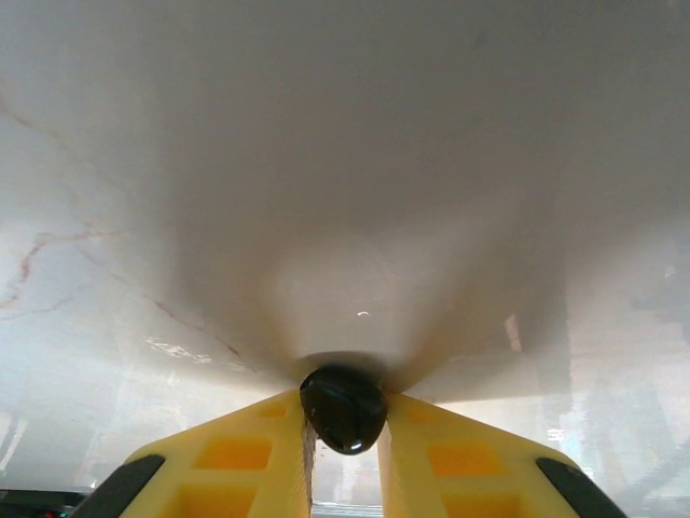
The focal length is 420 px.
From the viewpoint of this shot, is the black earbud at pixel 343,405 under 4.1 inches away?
yes

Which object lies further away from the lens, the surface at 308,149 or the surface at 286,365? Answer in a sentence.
Looking at the surface at 308,149 and the surface at 286,365, the one further back is the surface at 286,365.

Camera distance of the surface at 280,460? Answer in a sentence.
The z-distance from the camera to the surface at 280,460 is 2.5 inches.

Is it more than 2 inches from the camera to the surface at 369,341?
yes

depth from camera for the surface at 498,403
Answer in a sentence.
The distance between the lens and the surface at 498,403 is 3.3 inches.

